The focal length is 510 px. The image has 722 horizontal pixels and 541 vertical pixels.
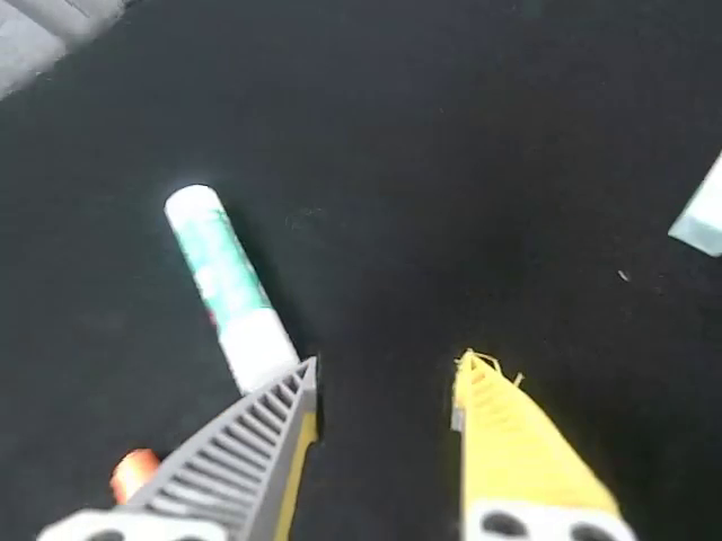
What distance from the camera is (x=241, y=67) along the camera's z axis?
9.29 inches

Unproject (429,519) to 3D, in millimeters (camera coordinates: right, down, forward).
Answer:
(24, 76, 154)

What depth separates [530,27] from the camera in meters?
0.22

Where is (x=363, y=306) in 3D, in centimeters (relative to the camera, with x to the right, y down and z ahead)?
(0.6, 1.4, 18.3)

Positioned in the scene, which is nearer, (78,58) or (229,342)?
(229,342)

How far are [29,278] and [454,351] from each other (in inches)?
6.74

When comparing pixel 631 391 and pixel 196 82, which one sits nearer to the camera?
pixel 631 391

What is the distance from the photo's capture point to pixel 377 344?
17.7cm

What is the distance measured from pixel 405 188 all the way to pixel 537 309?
66mm

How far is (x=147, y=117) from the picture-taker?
234mm

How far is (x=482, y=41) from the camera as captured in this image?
218 millimetres

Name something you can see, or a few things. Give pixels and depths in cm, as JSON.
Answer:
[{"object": "glue stick", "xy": [226, 287], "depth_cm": 17.1}]

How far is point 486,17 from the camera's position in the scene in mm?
222

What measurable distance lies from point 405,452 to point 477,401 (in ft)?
0.20

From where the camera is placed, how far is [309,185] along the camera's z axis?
0.20 metres

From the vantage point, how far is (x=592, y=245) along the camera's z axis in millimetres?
178

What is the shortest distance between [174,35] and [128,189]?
8.7cm
